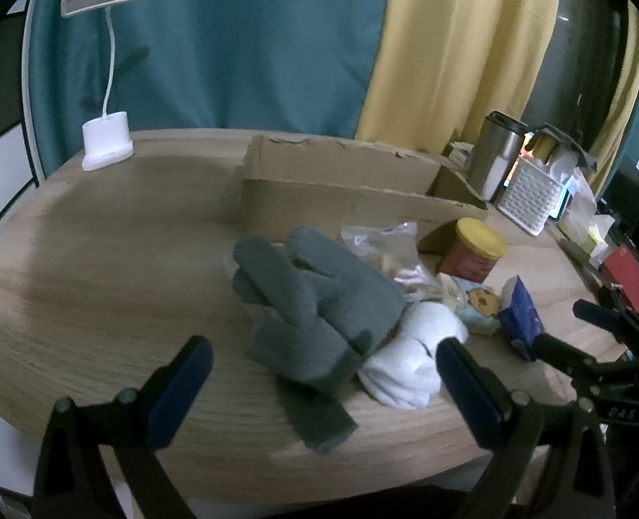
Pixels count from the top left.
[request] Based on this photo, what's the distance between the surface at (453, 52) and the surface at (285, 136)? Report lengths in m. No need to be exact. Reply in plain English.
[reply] Straight-line distance, the surface at (453, 52) to the surface at (285, 136): 0.42 meters.
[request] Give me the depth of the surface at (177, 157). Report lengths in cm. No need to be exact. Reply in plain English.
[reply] Seen from the camera, the surface at (177, 157) lies at a depth of 38 centimeters.
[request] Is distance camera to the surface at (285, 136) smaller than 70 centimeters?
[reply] Yep
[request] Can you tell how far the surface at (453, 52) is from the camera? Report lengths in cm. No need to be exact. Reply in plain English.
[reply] Relative to the camera, the surface at (453, 52) sits at a depth of 40 centimeters.
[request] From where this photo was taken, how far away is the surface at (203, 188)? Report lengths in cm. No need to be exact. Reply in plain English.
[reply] The distance between the lens and the surface at (203, 188) is 31 centimeters.
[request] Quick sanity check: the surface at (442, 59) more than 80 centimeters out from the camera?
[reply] Nope
